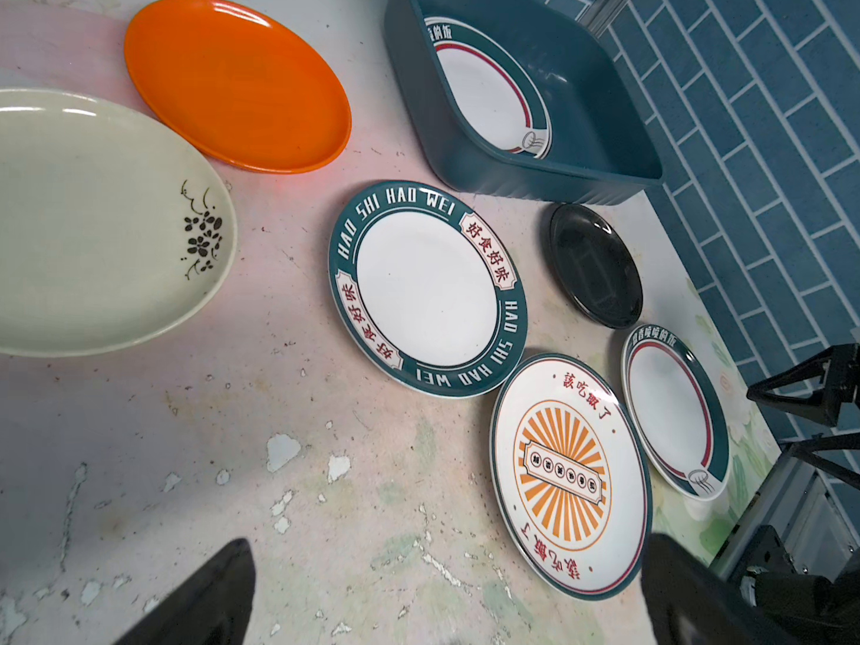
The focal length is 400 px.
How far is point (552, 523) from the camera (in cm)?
31.4
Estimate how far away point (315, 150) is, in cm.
31.9
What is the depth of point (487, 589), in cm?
27.3
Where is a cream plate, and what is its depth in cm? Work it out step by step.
Pixel: (61, 219)
Edges: (67, 92), (67, 356)
Apparent size = 356 - 92 = 264 px
Actual size ~ 14.8 cm
Distance = focal length * actual size / apparent size = 400 * 14.8 / 264 = 22.4 cm
